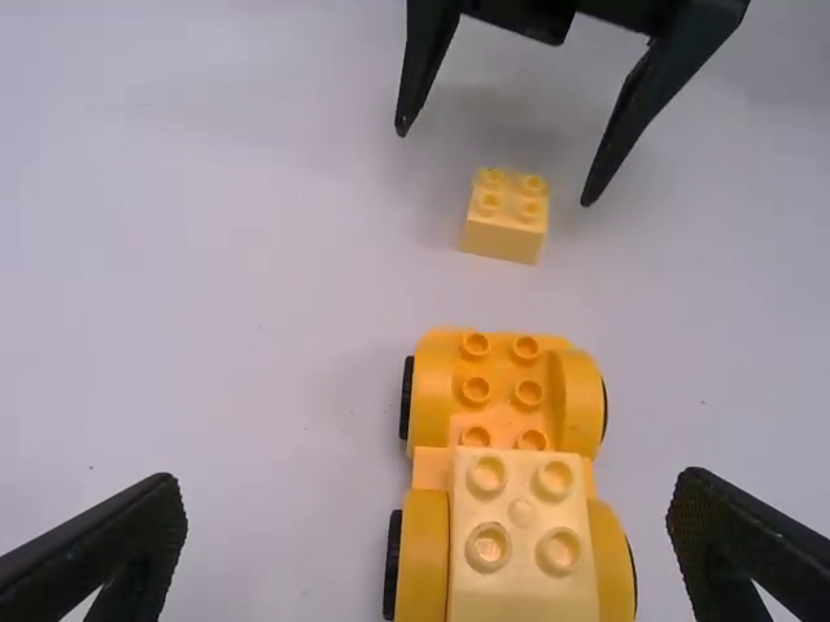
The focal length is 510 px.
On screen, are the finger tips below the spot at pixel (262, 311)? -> Yes.
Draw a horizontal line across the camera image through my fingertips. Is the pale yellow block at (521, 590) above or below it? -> The pale yellow block at (521, 590) appears below the fingertips in the camera image.
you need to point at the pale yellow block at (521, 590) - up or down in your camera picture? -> The gripper should go down.
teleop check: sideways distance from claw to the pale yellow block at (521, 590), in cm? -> Maybe 2.1 cm to the right.
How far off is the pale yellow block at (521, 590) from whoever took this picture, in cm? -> I'd say 11.1 cm.
